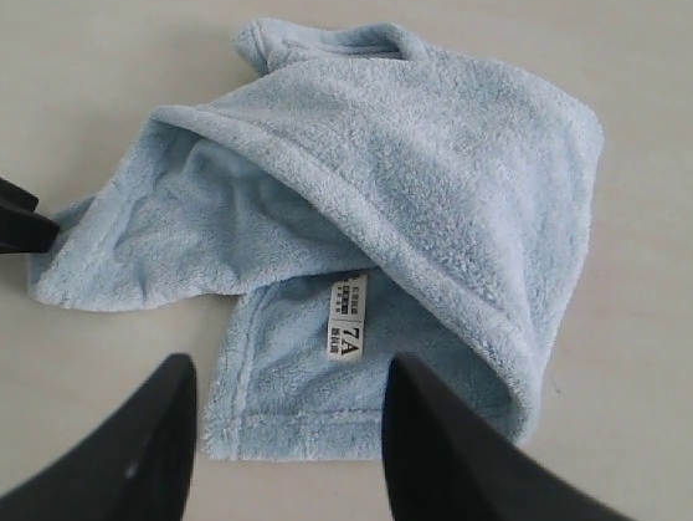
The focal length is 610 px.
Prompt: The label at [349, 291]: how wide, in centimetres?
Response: Approx. 2.1 cm

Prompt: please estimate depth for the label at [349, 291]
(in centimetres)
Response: Approx. 36.3 cm

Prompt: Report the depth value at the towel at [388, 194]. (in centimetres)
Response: Approx. 34.0 cm

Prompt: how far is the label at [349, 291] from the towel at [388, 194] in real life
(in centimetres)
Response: Approx. 6.4 cm

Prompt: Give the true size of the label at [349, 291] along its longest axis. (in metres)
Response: Approx. 0.048 m

